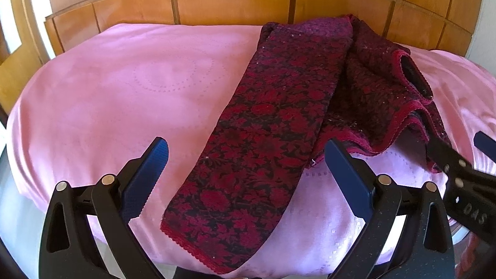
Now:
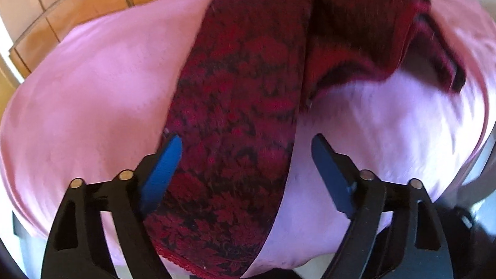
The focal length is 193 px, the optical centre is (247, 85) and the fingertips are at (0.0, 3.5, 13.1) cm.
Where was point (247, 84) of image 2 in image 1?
[274, 142]
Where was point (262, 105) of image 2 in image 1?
[282, 159]
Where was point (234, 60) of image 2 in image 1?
[268, 120]
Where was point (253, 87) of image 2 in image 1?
[278, 145]
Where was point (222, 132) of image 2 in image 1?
[249, 170]
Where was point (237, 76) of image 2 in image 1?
[269, 134]
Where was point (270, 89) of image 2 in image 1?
[289, 149]
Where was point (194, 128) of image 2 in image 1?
[228, 161]
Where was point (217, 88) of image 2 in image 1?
[251, 138]
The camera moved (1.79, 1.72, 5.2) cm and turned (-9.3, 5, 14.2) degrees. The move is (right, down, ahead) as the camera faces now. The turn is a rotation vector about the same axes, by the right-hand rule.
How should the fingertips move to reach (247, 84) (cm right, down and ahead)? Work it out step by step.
Match in image 1: (274, 142)
Lens distortion: too large to triangulate
Estimated depth ≈ 15.4 cm
Right of the camera = (x - centre x) × depth / focal length = (247 - 247) × 15.4 / 193 = 0.0 cm
Down from the camera = (y - centre y) × depth / focal length = (84 - 85) × 15.4 / 193 = -0.1 cm
Offset = (right, down, depth) - fingertips = (0.0, -0.1, 15.4) - (0.0, 3.5, 13.1) = (0.0, -3.6, 2.3) cm
If I closed now, would that point be between the fingertips? no
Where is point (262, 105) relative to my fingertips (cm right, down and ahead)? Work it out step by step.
Match in image 1: (282, 159)
Lens distortion: too large to triangulate
Estimated depth ≈ 13.8 cm
Right of the camera = (x - centre x) × depth / focal length = (262 - 247) × 13.8 / 193 = 1.1 cm
Down from the camera = (y - centre y) × depth / focal length = (105 - 85) × 13.8 / 193 = 1.4 cm
Offset = (right, down, depth) - fingertips = (1.1, 1.4, 13.8) - (0.0, 3.5, 13.1) = (1.1, -2.1, 0.7) cm
If I closed now, would that point be between the fingertips? maybe
